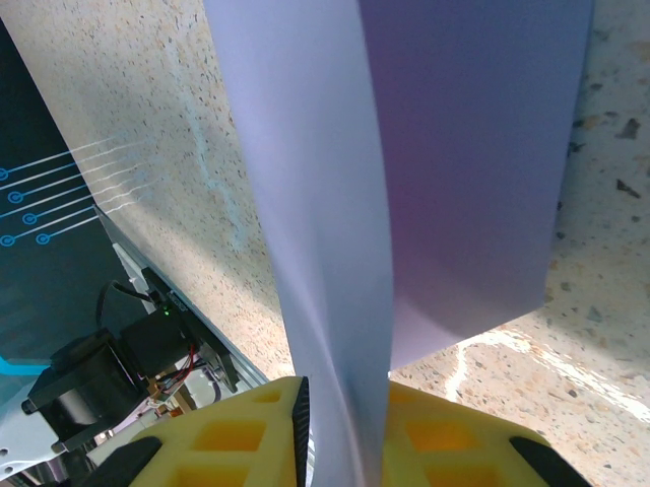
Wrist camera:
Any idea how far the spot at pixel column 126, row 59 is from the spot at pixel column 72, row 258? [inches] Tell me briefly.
Approximately 21.4 inches.
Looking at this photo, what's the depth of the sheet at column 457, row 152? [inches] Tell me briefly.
Estimated at 2.7 inches.
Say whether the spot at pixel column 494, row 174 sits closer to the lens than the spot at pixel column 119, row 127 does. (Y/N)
Y
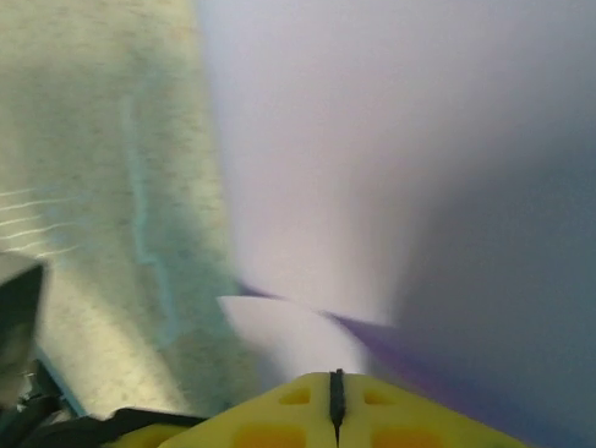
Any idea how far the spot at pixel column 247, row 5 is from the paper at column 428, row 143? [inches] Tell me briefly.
Approximately 2.3 inches.
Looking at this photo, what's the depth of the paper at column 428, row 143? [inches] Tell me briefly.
Estimated at 3.3 inches.
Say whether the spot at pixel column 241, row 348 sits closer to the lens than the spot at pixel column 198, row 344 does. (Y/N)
Y
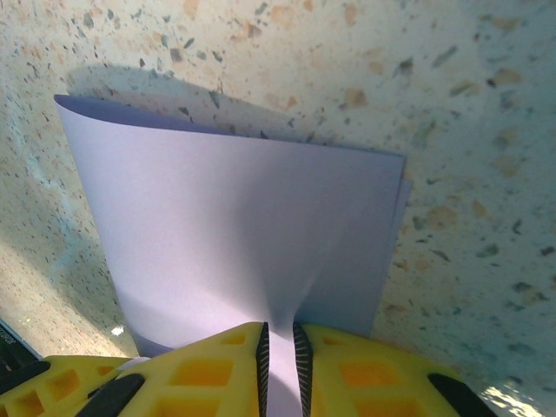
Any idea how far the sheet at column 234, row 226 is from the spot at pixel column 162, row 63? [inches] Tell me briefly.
Approximately 1.6 inches.
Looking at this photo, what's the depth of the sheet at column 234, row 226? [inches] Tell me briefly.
Estimated at 3.3 inches.
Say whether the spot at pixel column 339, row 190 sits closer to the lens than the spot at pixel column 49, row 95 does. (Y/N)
Y
